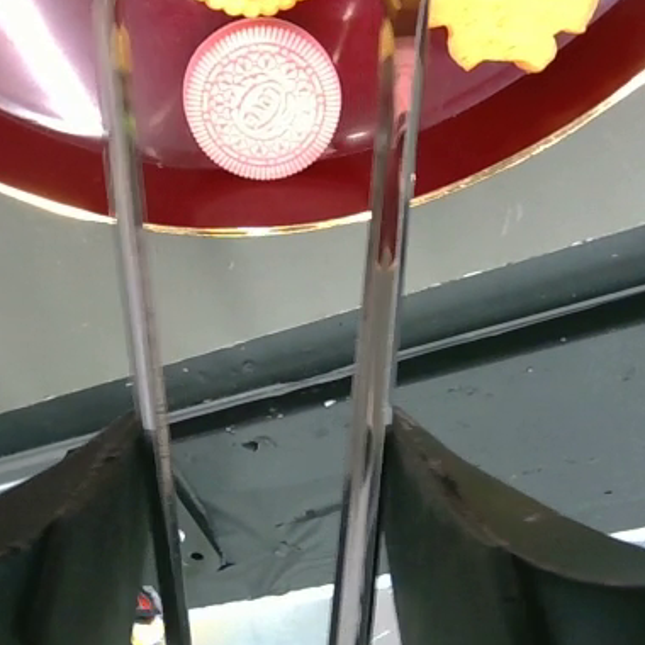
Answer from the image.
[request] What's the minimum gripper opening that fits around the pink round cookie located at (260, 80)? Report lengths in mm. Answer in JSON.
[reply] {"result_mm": 44}
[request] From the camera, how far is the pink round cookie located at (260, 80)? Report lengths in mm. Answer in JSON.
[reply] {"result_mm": 184}
